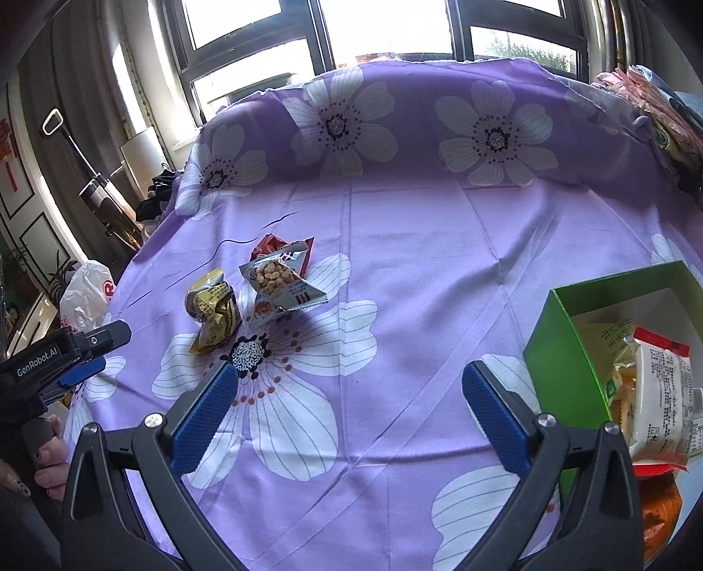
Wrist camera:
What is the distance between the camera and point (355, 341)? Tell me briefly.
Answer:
Judging by eye, point (355, 341) is 8.4 inches from the camera.
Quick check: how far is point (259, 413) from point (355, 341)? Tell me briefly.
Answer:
The distance of point (259, 413) from point (355, 341) is about 3.8 inches.
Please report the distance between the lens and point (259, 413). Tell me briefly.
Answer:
From the lens, point (259, 413) is about 7.2 inches away.
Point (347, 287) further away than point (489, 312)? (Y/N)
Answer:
Y.
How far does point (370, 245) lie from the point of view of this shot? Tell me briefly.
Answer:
Point (370, 245) lies at roughly 11.6 inches from the camera.
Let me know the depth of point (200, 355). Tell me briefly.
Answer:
The camera sees point (200, 355) at a depth of 8.9 inches.
